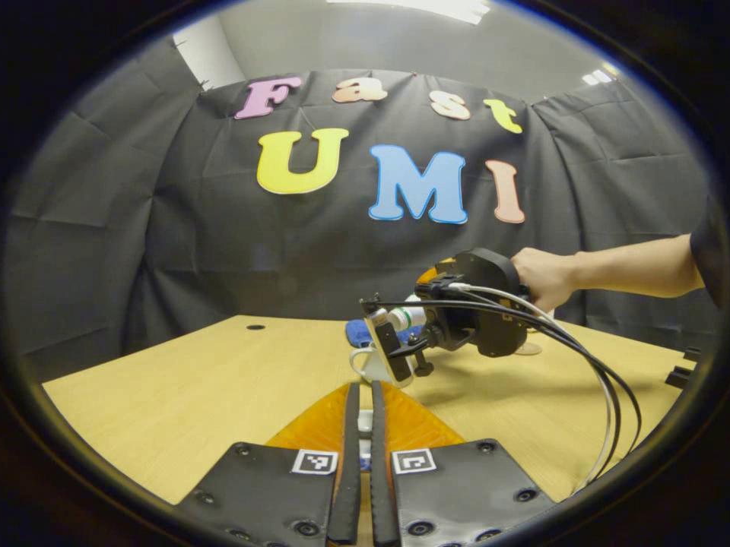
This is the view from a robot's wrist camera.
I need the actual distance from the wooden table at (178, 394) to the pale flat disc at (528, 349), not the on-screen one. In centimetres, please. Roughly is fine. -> They're about 69 cm apart.
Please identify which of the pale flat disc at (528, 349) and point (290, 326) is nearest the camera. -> The pale flat disc at (528, 349) sits closer.
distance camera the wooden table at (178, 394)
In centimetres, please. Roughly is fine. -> About 24 cm from the camera.
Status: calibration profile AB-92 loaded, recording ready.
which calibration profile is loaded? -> AB-92
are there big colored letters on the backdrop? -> Yes, there are.
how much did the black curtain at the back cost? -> Can't tell from a photo.
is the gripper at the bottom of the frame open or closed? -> It's nearly closed, with just a narrow gap between the fingers.
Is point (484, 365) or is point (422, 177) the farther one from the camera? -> Point (422, 177) sits farther back.
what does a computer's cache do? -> It keeps frequently used data close at hand so it can be accessed faster.
